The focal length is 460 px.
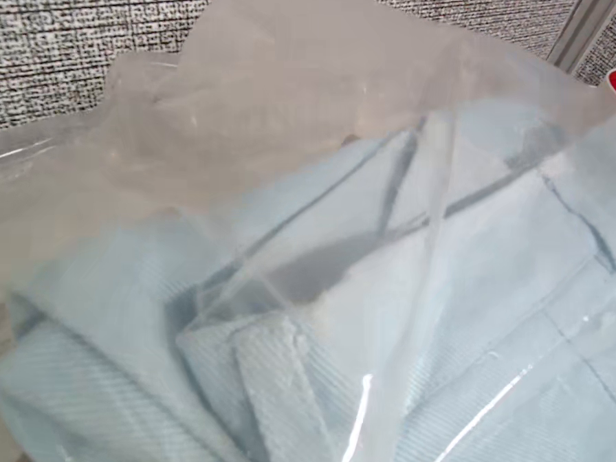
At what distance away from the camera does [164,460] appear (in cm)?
9.0

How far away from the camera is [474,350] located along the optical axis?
0.396 ft

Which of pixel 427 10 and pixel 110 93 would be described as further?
pixel 427 10

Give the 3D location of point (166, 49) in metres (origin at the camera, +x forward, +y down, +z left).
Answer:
(0.368, -0.124, 0.106)

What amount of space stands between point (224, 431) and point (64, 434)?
0.035 meters

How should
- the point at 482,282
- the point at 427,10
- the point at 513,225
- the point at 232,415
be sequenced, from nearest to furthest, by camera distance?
1. the point at 232,415
2. the point at 482,282
3. the point at 513,225
4. the point at 427,10

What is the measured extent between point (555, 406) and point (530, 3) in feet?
1.976

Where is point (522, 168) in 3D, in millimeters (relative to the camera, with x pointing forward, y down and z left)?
(173, -20, -79)

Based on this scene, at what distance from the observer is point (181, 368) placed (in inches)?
3.78

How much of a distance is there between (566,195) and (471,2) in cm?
43.7

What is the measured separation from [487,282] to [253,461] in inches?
3.35

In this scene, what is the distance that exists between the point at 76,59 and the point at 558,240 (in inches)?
12.60

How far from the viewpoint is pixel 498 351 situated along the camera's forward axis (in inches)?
4.88

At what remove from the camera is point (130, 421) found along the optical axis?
0.092 m

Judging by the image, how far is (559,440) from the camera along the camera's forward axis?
0.384ft

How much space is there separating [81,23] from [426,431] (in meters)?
0.330

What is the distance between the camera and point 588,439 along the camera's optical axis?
121 mm

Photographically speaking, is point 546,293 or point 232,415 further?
point 546,293

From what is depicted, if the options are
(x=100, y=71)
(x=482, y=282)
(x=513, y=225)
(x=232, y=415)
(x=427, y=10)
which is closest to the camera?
(x=232, y=415)

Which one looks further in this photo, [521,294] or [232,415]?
[521,294]

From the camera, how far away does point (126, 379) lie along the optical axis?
9.5cm

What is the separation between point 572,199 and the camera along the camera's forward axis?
0.552 feet

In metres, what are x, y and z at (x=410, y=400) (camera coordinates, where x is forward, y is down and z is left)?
(0.105, 0.038, -0.025)
